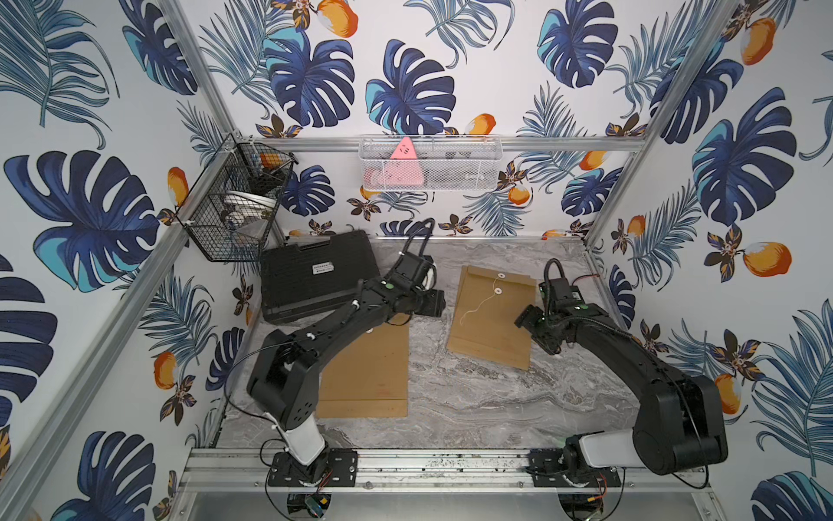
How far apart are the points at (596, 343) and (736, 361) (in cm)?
37.1
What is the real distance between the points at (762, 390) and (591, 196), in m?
0.717
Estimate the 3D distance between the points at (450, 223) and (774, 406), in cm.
94.3
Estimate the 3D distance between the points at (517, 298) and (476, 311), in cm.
14.9
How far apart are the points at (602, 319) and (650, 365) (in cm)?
13.1
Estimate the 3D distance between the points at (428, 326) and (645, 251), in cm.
68.7
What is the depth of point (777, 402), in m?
0.598
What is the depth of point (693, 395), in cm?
46.4
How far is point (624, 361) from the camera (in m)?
0.515
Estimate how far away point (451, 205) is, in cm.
116.5
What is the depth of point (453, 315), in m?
1.030
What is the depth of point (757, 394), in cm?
63.7
